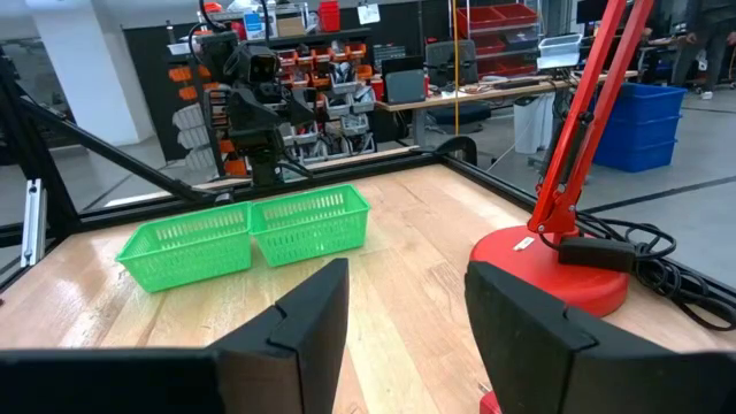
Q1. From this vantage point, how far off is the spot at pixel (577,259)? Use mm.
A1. 346 mm.

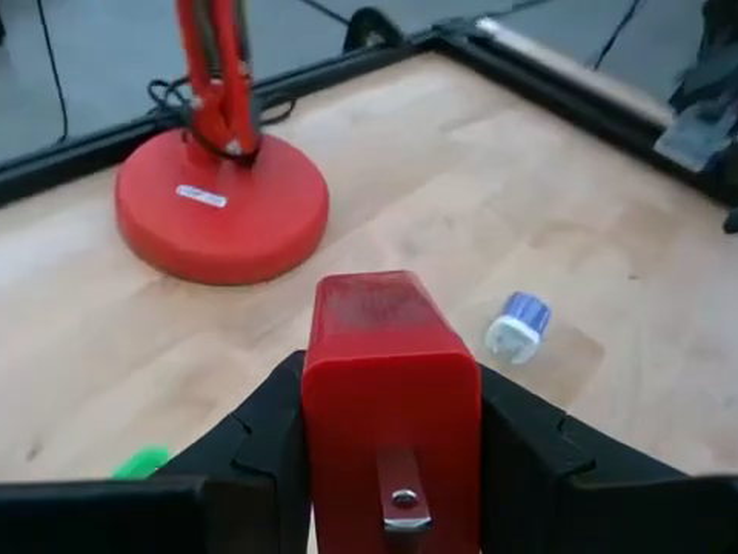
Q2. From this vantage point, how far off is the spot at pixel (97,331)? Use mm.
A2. 267 mm.

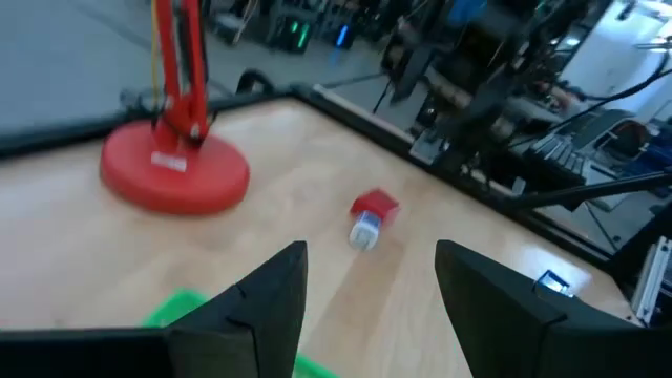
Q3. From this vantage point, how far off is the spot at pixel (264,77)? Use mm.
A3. 650 mm.

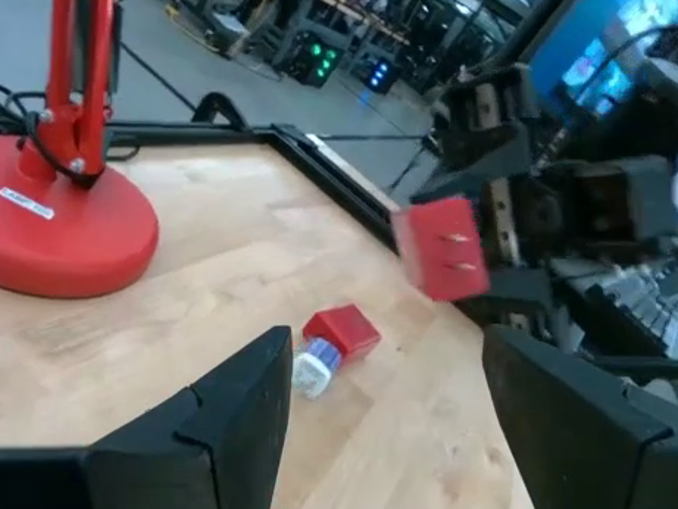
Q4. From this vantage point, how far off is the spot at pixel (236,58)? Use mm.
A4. 4216 mm.

